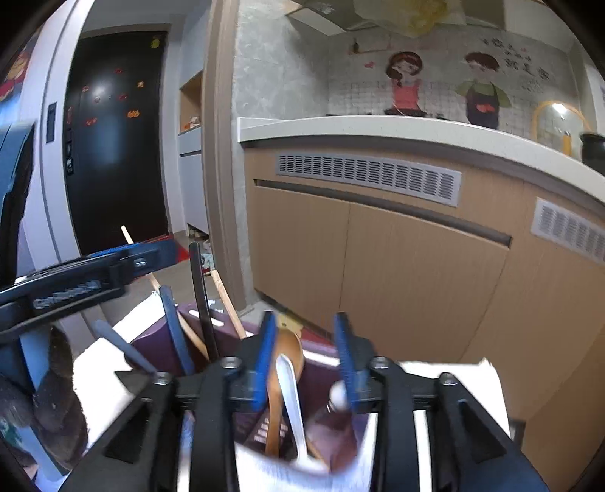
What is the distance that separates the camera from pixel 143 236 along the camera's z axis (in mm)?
1892

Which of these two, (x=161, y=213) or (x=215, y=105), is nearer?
(x=215, y=105)

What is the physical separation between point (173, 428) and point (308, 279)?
80.5cm

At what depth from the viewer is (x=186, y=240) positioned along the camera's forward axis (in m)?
1.967

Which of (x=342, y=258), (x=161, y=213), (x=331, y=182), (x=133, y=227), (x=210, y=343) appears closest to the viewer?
(x=210, y=343)

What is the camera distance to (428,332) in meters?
0.576

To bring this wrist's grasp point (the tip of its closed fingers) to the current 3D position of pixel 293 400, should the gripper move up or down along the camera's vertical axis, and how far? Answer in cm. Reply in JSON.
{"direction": "down", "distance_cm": 6.1}

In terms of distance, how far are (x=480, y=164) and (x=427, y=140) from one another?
0.131 meters

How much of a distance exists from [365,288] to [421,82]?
3.243 ft

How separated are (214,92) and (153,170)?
1.511m

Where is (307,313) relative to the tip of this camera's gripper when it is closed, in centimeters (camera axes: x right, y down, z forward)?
(1.4, 19.3, 80.7)

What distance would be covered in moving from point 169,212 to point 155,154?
587 mm

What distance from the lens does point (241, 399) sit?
67mm

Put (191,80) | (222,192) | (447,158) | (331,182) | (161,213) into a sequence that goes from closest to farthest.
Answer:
(447,158) → (331,182) → (222,192) → (191,80) → (161,213)

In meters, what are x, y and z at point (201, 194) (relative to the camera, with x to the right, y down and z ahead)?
(-0.776, -0.474, 1.614)

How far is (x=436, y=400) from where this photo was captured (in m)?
0.064

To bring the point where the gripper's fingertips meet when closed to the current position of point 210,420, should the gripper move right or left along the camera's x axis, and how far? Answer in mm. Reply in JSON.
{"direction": "left", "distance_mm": 28}

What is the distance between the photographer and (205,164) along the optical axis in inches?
34.37

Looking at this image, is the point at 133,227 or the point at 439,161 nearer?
the point at 439,161

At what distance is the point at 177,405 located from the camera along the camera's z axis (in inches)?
2.54

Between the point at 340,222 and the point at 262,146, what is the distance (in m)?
0.425

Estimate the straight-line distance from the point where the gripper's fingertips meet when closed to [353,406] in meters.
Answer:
0.065

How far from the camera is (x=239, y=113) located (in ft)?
2.583

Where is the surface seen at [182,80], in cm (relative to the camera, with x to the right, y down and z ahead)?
(-105.9, -154.4, 139.6)

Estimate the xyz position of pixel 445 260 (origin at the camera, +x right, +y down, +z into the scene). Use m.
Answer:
(0.344, 0.008, 0.490)

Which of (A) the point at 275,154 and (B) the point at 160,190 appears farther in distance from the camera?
(B) the point at 160,190

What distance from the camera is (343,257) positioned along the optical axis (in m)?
0.710
